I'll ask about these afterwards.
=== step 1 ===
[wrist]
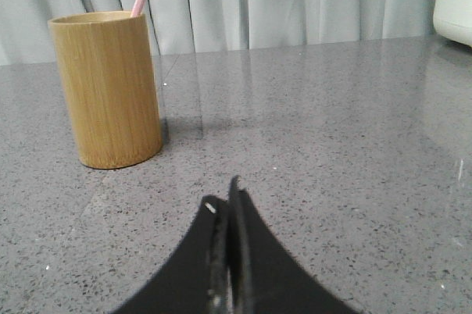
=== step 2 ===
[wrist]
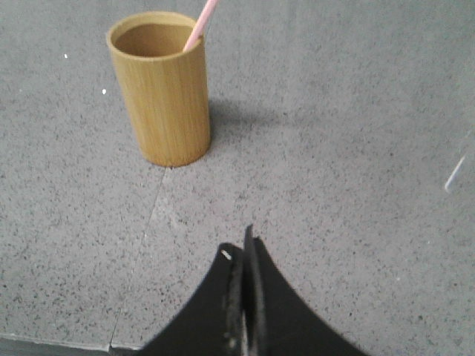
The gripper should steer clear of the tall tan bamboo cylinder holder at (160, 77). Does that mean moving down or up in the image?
down
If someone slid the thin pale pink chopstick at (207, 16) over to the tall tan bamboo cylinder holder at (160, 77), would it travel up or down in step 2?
down
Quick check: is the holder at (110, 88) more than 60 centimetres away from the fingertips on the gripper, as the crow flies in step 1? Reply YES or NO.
NO
